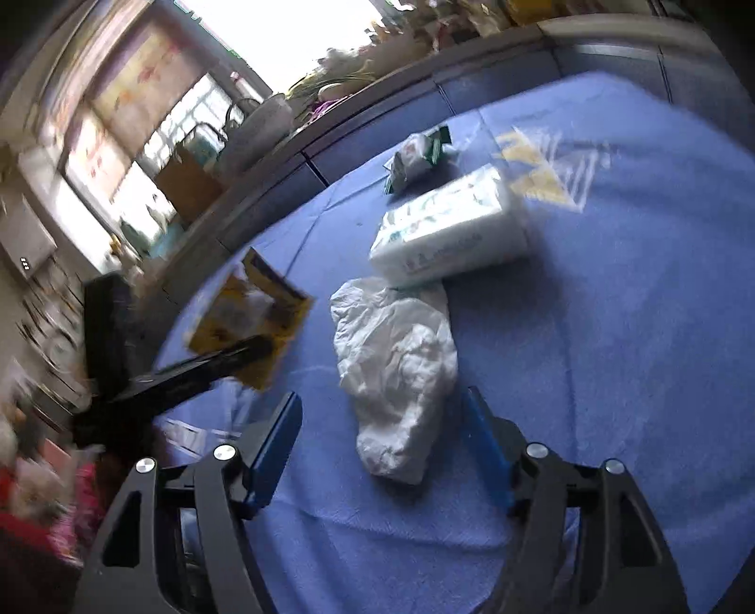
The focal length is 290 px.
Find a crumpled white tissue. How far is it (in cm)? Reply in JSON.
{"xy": [397, 373], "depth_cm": 13.3}
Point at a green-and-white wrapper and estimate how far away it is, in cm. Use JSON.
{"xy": [418, 156], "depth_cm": 25.1}
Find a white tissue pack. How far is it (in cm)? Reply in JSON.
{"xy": [448, 232], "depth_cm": 14.6}
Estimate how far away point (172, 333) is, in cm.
66.3
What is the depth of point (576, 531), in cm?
7.0
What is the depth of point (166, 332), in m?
0.95
